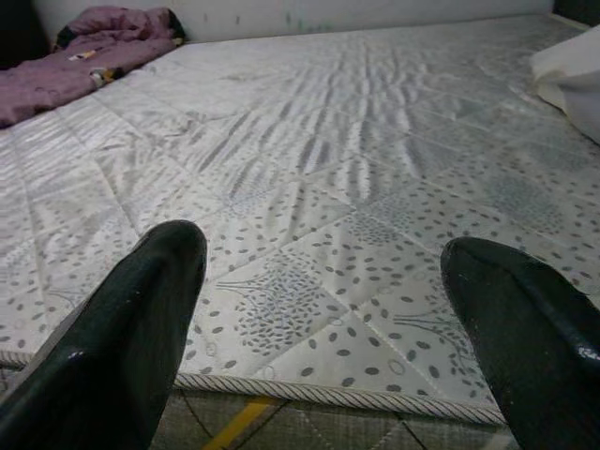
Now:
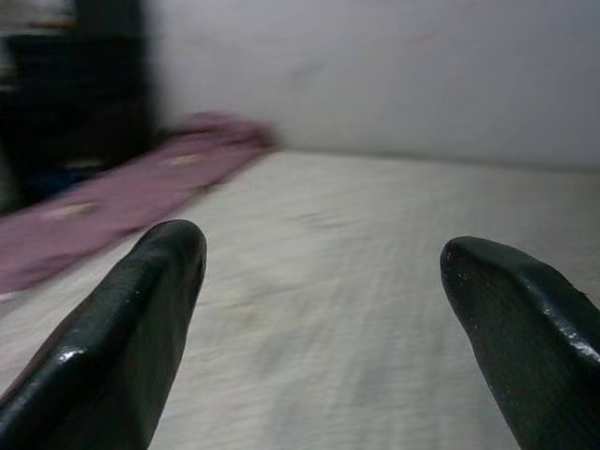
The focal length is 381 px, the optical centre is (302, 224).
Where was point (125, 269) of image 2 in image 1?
on the gripper
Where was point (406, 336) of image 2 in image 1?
[356, 110]
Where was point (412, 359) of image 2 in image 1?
[365, 120]
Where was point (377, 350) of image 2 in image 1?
[330, 121]
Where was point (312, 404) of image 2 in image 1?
[272, 158]
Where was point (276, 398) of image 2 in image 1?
[235, 162]
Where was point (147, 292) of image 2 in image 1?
on the gripper
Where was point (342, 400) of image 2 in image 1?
[301, 151]
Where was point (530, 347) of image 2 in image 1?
on the gripper
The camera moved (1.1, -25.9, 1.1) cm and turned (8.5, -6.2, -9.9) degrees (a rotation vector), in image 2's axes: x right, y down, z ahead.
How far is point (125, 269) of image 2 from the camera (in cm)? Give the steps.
Match in image 1: it moves with the camera, so can't triangulate
Estimated depth ≈ 7.2 cm
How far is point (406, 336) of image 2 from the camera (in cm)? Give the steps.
Match in image 1: (356, 110)
Lens distortion: small
Corrected for the turn = (356, 110) rotated by (-8.5, 6.2, 9.9) degrees = (410, 182)
Shift in y = 182 − 336 = -154 px
Pixels from centre = 182 − 224 = -42 px
Depth = (focal length × move down − pixels from centre × move ahead) ÷ shift = (381 × (-25.9) − (-42) × 1.1) ÷ (-154) = (-9867.9 − (-46.2)) ÷ (-154) = -9821.7 ÷ (-154) = 63.8 cm
